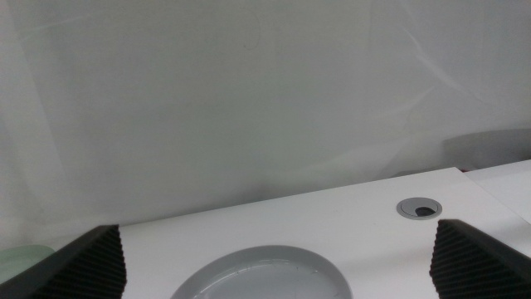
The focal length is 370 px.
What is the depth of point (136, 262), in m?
0.50
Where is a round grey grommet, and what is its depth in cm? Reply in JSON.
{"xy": [416, 208], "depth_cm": 51.8}
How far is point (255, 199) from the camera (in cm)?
63.8
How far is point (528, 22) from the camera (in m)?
0.62
